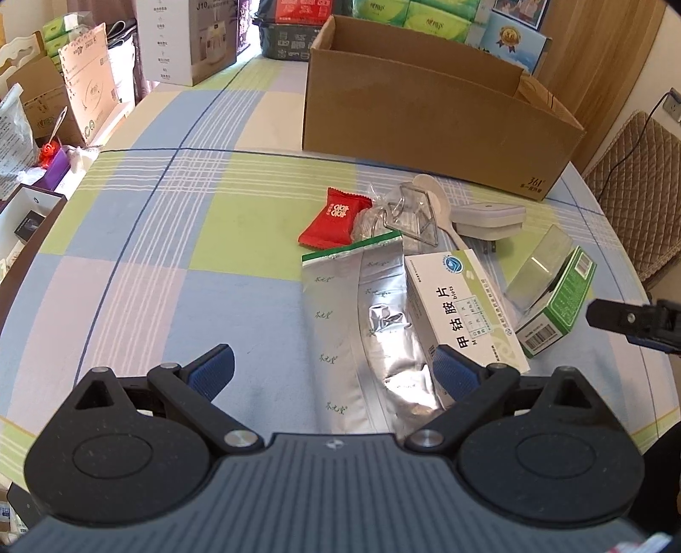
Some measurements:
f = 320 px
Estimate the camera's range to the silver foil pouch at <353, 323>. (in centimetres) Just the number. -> 18.6
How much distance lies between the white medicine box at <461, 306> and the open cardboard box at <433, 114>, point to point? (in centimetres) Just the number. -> 20.3
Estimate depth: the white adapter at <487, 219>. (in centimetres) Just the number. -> 25.9
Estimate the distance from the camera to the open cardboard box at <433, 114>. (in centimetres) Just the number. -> 29.4
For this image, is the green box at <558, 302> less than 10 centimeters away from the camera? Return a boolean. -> false
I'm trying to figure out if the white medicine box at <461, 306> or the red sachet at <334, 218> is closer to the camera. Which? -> white medicine box
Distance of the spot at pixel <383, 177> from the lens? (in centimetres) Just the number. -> 35.0
